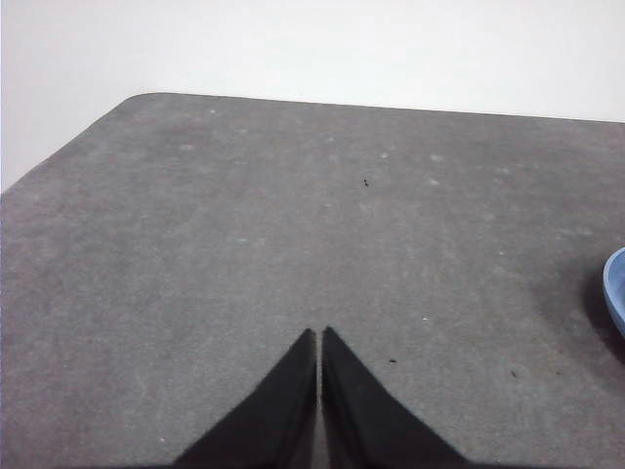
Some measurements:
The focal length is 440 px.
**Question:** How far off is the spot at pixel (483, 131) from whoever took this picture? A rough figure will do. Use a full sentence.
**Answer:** By my estimate, the spot at pixel (483, 131) is 0.64 metres from the camera.

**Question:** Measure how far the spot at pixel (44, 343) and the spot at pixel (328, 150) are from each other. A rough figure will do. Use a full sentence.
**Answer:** As the crow flies, the spot at pixel (44, 343) to the spot at pixel (328, 150) is 0.37 metres.

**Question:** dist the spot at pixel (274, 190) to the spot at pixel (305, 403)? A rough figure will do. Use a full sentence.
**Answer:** The segment joining the spot at pixel (274, 190) and the spot at pixel (305, 403) has a length of 0.37 metres.

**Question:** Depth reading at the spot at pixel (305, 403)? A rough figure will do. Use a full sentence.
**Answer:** The camera is separated from the spot at pixel (305, 403) by 0.09 metres.

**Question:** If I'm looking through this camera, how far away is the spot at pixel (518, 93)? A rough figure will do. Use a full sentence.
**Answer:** The distance from the camera to the spot at pixel (518, 93) is 0.69 metres.

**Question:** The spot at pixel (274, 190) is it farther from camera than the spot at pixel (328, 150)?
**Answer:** no

